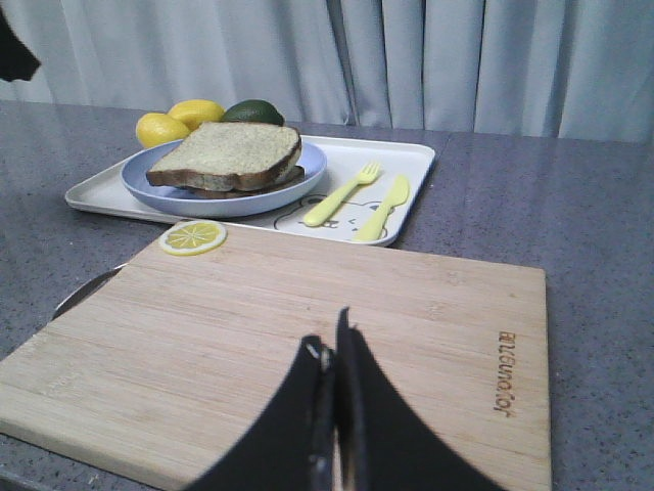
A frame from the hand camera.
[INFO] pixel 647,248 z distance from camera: 17.2 inches.
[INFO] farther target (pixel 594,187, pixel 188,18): Pixel 188,18.
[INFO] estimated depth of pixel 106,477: 10.5 inches.
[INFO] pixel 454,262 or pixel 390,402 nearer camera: Pixel 390,402.
